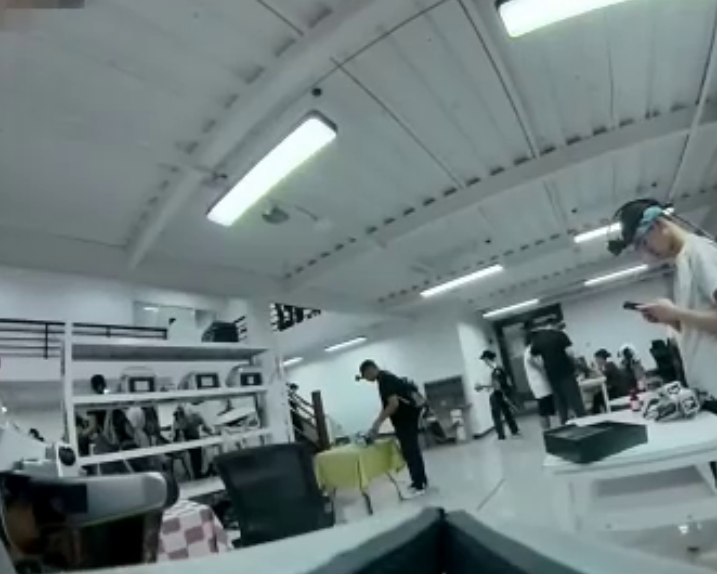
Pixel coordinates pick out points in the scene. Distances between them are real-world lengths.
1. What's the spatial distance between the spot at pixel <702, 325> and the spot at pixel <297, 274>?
464.0 centimetres
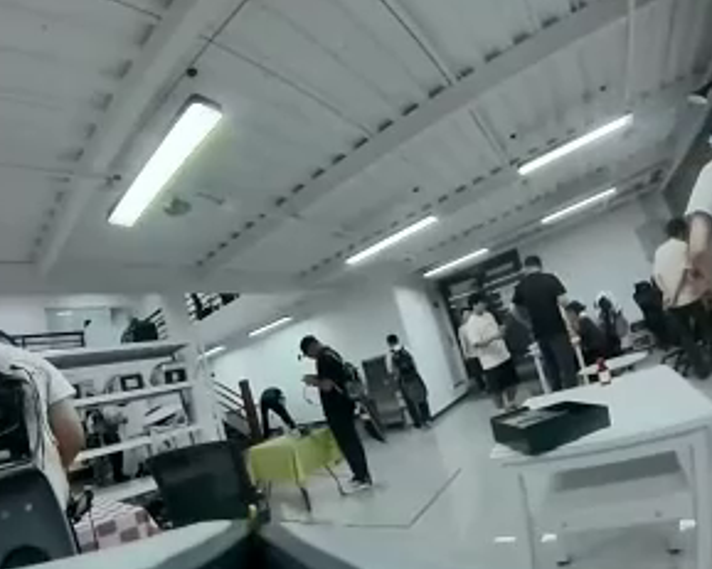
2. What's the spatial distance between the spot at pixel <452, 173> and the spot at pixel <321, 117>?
236.3 centimetres
